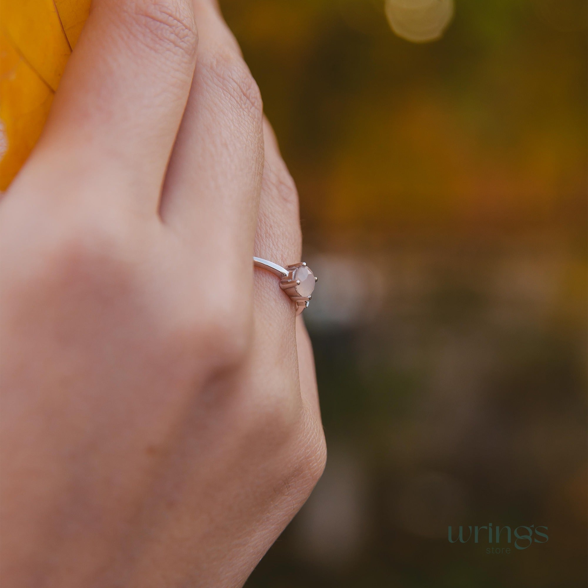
Question: Next, the distance between the ring at (292,280) and the thin silver band at (270,267).
Answer: 5 millimetres

